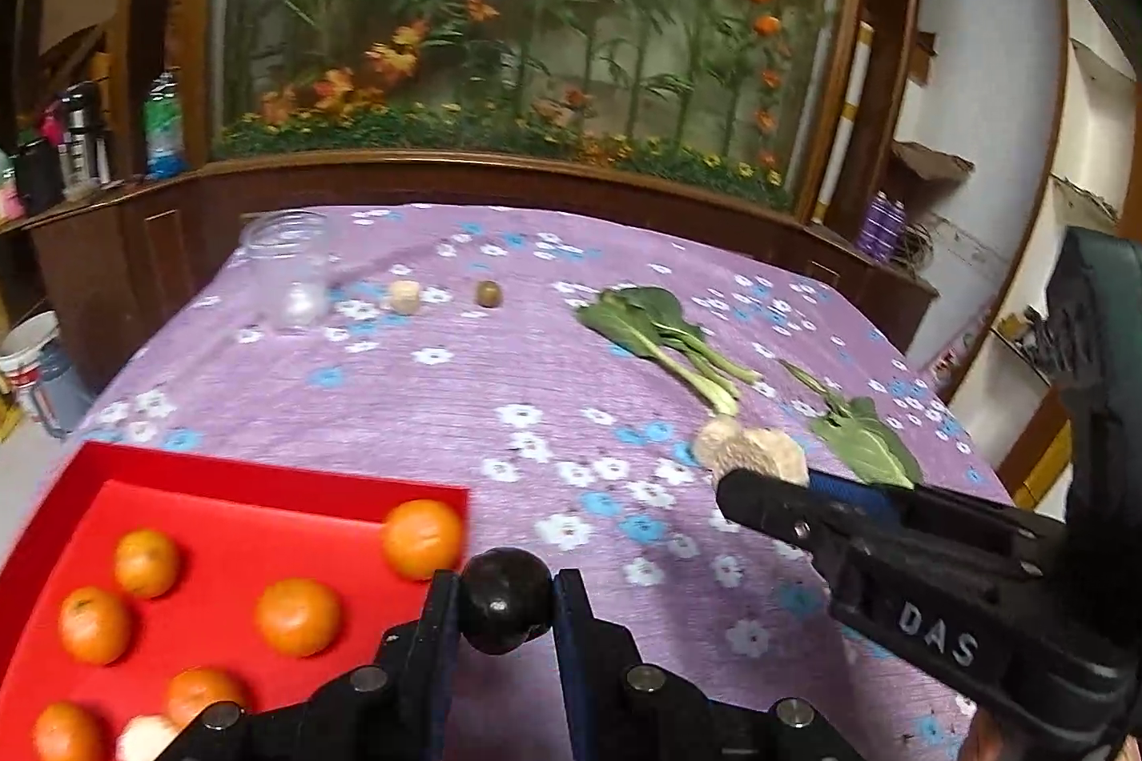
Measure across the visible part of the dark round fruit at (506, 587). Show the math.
Actual size: about 2.7 cm
Opposite edges: (506, 547), (506, 654)
Size in the image = 654 - 547 = 107 px
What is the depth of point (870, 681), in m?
0.192
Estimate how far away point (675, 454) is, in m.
0.307
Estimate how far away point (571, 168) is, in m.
1.119
